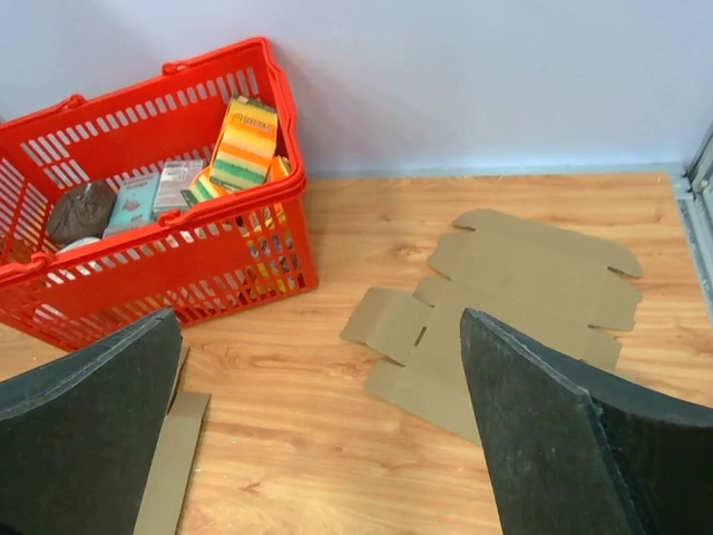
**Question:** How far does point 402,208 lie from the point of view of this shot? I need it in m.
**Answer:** Looks like 0.761 m.

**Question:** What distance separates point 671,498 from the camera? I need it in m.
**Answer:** Around 0.064 m.

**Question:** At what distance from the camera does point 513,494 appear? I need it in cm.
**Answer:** I'd say 11.1 cm.

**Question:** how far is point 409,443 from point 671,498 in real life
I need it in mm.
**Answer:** The distance is about 519 mm.

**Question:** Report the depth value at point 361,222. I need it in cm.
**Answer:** 75.7 cm.

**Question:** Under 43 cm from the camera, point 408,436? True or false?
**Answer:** False

